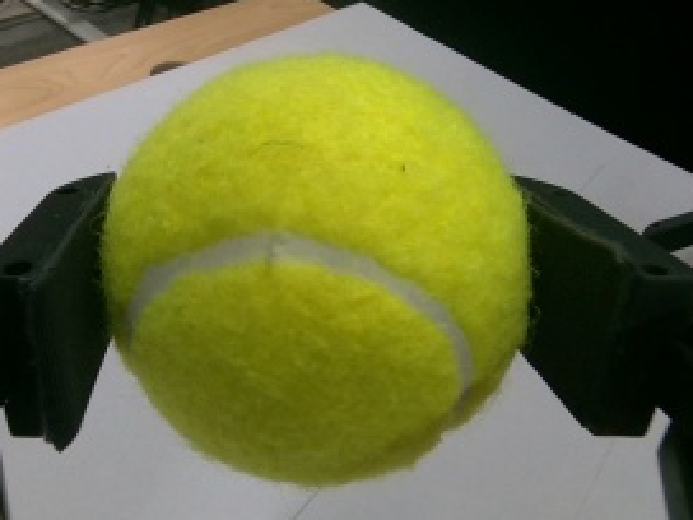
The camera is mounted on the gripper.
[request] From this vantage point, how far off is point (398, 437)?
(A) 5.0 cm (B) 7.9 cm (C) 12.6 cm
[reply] B
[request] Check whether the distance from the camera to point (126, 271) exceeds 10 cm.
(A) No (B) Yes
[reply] A
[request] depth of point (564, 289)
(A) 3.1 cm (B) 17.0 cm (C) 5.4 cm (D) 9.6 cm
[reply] D
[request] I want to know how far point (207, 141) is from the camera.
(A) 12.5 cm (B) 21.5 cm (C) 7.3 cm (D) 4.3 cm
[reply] C
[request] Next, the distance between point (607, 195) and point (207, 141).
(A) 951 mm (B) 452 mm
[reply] B
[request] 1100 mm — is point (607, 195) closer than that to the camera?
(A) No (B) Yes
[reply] B
